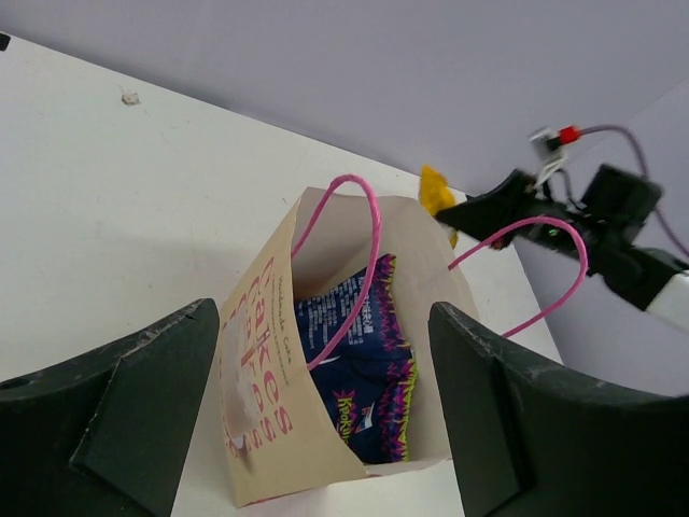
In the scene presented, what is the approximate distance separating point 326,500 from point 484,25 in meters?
0.709

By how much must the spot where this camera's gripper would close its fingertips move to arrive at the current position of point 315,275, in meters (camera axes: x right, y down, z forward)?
(-0.016, -0.004, 0.287)

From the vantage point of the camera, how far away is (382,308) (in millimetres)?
391

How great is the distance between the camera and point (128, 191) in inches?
21.16

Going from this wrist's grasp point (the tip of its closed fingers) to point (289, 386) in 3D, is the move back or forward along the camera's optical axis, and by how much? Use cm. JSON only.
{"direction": "forward", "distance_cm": 11.9}

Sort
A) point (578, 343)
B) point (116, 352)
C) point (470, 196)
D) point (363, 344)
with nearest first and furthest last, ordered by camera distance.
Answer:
point (116, 352), point (363, 344), point (578, 343), point (470, 196)

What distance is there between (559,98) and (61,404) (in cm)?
93.6

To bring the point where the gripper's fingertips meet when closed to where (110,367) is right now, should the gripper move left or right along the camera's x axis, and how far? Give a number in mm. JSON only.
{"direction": "left", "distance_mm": 41}

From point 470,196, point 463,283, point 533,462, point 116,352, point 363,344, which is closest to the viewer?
point 533,462

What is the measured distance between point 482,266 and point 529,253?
0.697ft

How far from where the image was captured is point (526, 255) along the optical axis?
101.2 centimetres

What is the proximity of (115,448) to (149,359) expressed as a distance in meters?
0.020

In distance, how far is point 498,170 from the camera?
3.161 ft

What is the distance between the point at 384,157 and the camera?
88.1 centimetres

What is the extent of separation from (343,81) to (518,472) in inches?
28.53

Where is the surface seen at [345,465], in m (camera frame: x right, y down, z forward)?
(0.005, 0.113, 0.235)

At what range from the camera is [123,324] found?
45.2 centimetres

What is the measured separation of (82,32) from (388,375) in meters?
0.618

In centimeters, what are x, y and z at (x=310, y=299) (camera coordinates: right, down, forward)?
(-2.4, 3.5, 39.9)

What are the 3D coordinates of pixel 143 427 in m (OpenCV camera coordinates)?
(-0.044, 0.038, 0.096)

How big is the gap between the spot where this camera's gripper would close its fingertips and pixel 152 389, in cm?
6.4

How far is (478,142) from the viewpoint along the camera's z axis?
0.878 metres

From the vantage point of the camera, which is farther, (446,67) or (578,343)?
(578,343)

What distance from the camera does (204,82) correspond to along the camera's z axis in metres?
0.678

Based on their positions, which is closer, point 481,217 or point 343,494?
point 343,494

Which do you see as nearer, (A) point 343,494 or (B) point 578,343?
(A) point 343,494

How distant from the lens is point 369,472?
8.98 inches
